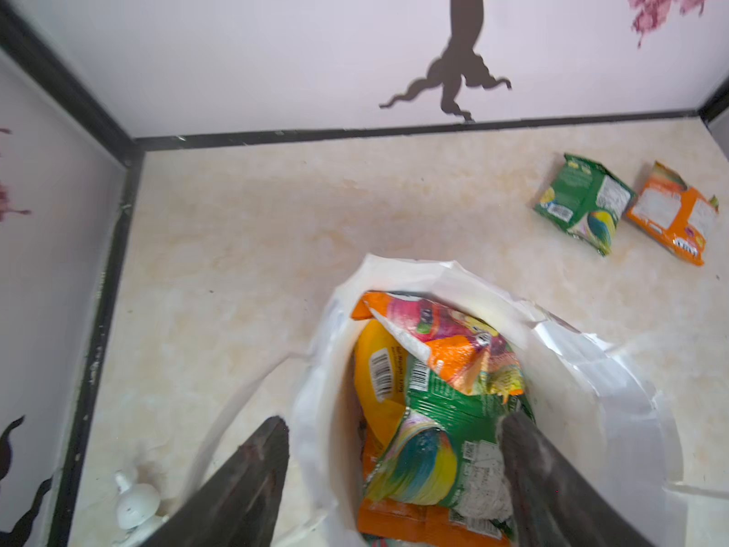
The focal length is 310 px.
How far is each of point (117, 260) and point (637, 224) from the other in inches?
33.68

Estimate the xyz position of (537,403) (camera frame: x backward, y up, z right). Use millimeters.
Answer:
(-279, -115, 164)

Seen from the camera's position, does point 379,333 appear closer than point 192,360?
Yes

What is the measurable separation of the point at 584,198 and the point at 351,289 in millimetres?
480

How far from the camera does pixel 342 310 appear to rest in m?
0.213

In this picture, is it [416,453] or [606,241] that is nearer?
[416,453]

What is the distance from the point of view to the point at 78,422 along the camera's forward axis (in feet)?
1.477

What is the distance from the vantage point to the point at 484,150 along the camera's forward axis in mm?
556

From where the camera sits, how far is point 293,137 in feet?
1.903

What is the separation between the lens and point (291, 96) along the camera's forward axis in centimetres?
53.7

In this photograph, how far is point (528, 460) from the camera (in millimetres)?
75

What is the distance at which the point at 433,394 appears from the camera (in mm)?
254

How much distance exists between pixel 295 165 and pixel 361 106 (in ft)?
0.538

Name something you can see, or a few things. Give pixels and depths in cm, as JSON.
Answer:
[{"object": "green packet", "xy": [582, 203], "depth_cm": 47.3}, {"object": "orange packet", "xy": [669, 214], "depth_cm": 46.5}]

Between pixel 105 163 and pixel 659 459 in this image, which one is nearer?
pixel 659 459

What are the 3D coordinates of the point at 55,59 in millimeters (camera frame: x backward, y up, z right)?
(-453, 277, -425)

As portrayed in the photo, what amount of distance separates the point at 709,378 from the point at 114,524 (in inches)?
31.10

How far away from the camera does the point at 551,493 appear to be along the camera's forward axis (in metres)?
0.066
